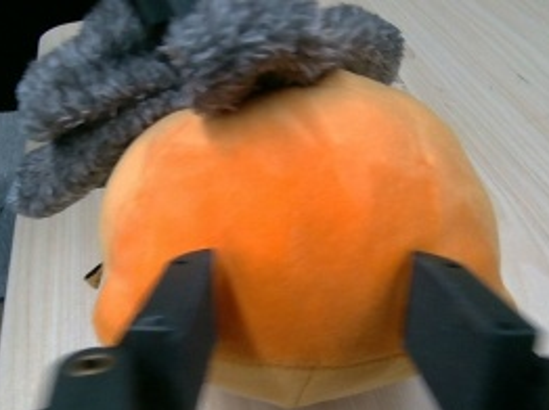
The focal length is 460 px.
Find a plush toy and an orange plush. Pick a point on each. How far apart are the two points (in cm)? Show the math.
Plush toy: at (292, 168), depth ≈ 9.4 cm
Orange plush: at (319, 183), depth ≈ 9.3 cm
Offset in the image plane ≈ 0.6 cm
Depth offset = 9.4 − 9.3 = 0.1 cm
Distance = √(offset in the image plane² + depth offset²) = √(0.6² + 0.1²) = 0.6 cm
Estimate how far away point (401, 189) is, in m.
0.10
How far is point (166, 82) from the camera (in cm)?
14.0
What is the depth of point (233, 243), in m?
0.10
